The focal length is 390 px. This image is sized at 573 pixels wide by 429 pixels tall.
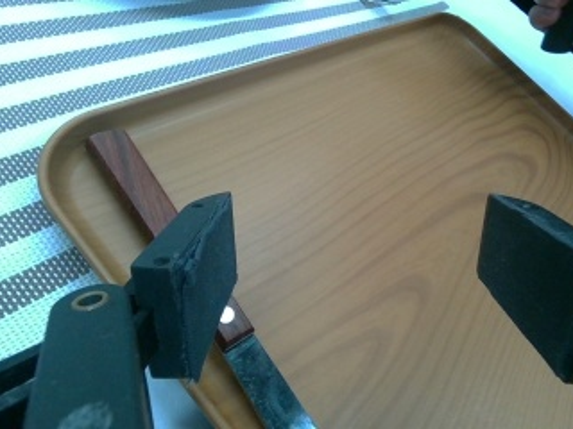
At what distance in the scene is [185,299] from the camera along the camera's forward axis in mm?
71

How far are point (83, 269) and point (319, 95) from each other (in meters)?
0.158

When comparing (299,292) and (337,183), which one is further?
(337,183)

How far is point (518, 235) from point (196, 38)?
8.22 inches

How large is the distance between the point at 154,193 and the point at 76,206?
2.8 centimetres

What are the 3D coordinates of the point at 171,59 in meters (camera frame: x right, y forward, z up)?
(-0.061, 0.214, 0.083)

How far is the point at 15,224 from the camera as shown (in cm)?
14.4

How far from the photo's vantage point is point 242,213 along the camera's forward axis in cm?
17.2

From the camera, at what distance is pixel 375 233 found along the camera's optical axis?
192 mm

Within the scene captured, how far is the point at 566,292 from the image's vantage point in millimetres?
69

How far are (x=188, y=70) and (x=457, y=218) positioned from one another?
6.75 inches

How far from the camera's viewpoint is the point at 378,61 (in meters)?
0.279

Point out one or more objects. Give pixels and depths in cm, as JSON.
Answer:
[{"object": "knife", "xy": [149, 190], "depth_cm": 15.2}]

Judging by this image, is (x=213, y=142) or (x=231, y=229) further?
(x=213, y=142)

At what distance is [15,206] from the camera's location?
0.147 metres

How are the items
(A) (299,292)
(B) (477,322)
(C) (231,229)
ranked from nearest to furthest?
(C) (231,229) → (A) (299,292) → (B) (477,322)

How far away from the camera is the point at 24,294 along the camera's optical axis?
133mm

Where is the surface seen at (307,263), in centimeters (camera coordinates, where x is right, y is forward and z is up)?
(0.9, 17.0, -2.1)
